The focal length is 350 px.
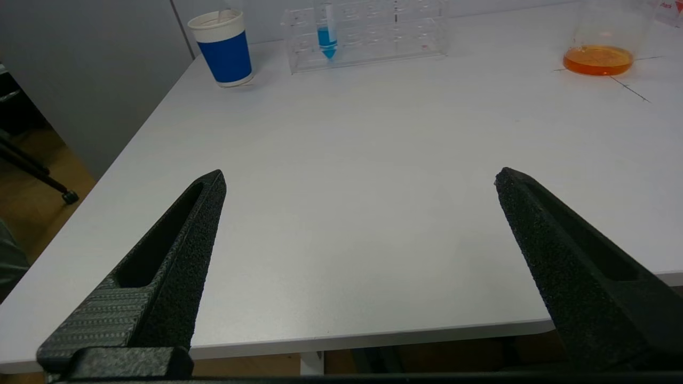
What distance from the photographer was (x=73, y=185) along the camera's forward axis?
1702mm

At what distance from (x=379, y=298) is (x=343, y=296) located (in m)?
0.025

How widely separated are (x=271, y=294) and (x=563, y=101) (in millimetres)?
362

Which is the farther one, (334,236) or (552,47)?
(552,47)

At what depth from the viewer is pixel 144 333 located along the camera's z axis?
6.9 cm

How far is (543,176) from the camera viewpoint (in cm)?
29.4

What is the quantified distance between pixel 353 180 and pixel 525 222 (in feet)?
0.742

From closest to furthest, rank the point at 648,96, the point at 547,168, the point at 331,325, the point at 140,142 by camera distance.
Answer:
the point at 331,325 → the point at 547,168 → the point at 648,96 → the point at 140,142

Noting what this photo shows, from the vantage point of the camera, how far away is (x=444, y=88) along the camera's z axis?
1.402 feet

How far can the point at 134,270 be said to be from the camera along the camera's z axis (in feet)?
0.262

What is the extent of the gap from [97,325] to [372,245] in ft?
0.697

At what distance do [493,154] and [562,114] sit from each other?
10.2cm

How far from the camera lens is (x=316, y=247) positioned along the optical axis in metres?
0.272

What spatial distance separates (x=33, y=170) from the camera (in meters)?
1.616

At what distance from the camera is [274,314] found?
0.236 metres

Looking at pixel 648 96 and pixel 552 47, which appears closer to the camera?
pixel 648 96

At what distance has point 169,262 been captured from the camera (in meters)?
0.082

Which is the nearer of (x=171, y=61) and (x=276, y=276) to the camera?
(x=276, y=276)

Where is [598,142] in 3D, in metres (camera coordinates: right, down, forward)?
(0.242, -0.044, 0.316)

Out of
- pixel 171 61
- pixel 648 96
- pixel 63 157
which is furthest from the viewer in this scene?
pixel 63 157

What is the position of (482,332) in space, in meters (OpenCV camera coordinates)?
(0.090, 0.089, 0.213)

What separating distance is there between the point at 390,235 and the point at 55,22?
0.843 meters

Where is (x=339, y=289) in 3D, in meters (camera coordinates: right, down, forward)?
(0.001, 0.071, 0.242)
